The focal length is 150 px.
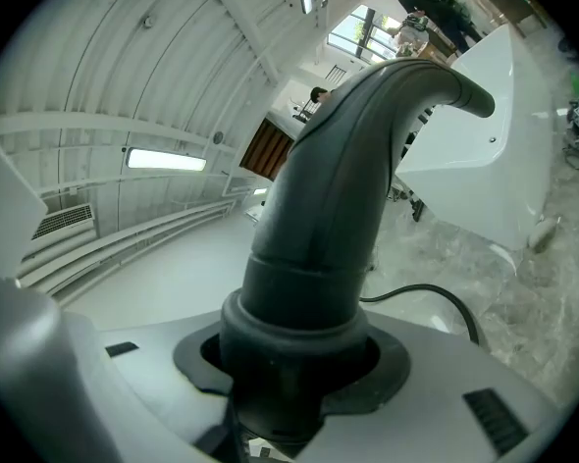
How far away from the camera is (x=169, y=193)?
1.991 meters

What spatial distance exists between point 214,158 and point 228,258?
6.398 feet

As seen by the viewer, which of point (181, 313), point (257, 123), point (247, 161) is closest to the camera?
point (181, 313)

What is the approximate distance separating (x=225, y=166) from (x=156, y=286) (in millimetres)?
2672

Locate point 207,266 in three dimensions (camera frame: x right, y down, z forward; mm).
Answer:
(-1351, 575, 2240)

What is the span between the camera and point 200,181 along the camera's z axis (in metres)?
2.584

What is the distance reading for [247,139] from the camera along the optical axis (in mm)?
2738

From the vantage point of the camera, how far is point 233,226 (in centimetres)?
361.2

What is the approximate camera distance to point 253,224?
4.267 m

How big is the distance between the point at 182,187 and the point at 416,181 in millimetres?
3057

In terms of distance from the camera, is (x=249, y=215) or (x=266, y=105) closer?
(x=266, y=105)

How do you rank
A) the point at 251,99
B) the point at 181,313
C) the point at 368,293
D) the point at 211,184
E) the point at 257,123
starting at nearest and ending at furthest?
the point at 368,293 < the point at 181,313 < the point at 251,99 < the point at 257,123 < the point at 211,184

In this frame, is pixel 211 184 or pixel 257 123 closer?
pixel 257 123

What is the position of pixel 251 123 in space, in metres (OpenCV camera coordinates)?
(-0.752, -2.149, 2.514)

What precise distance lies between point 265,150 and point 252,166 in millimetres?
520

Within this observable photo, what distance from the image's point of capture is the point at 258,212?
4.973 meters

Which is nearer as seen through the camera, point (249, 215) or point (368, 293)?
point (368, 293)

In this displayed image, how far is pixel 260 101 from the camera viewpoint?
2343 millimetres

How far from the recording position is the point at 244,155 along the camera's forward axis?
3184mm

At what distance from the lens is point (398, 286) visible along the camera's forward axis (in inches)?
38.31

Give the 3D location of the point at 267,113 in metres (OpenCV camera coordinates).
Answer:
(-0.483, -2.567, 2.705)

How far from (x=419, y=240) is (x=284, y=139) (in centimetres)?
374.8

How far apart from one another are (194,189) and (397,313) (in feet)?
11.240
